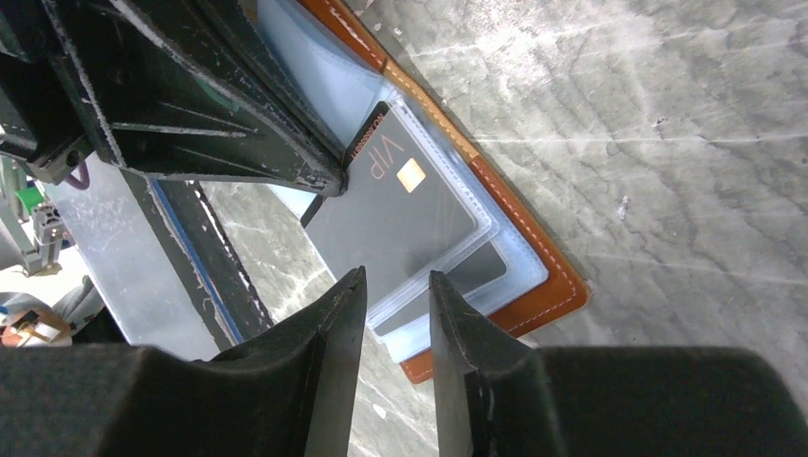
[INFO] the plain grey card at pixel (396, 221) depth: 0.16 m
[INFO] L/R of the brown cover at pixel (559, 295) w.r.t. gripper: Right
